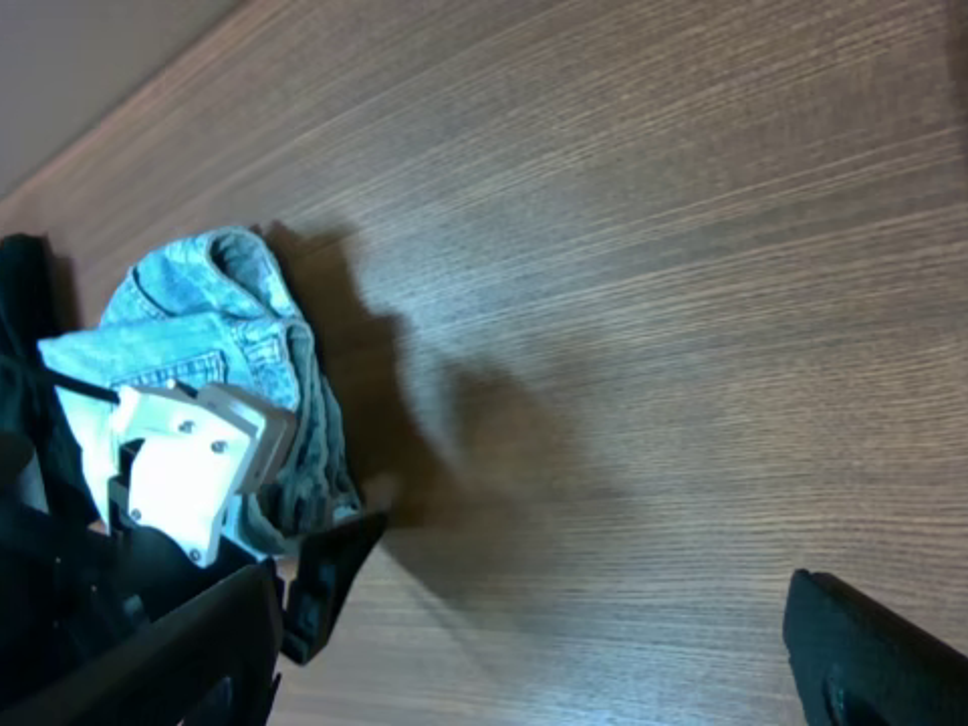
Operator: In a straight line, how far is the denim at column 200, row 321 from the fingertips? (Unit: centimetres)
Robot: around 34.6 centimetres
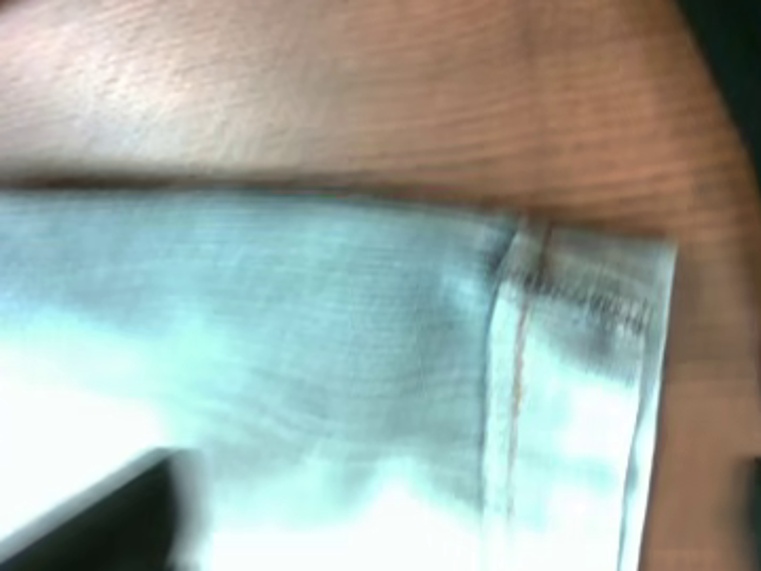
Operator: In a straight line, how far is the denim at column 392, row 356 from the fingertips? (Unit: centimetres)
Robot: around 7.7 centimetres
